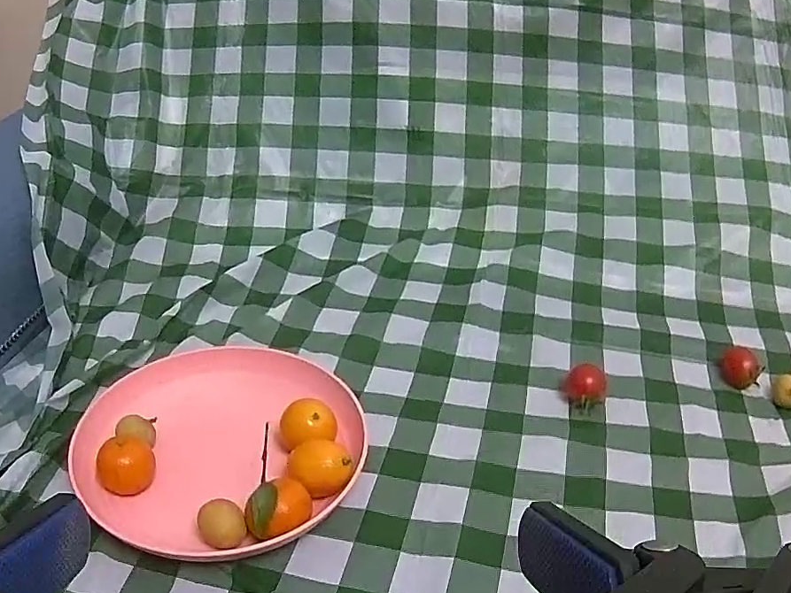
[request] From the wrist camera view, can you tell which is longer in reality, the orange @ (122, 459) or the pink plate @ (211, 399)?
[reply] the pink plate
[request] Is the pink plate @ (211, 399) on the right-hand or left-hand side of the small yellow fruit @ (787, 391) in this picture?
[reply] left
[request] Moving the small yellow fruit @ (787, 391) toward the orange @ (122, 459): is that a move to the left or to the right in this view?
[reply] left
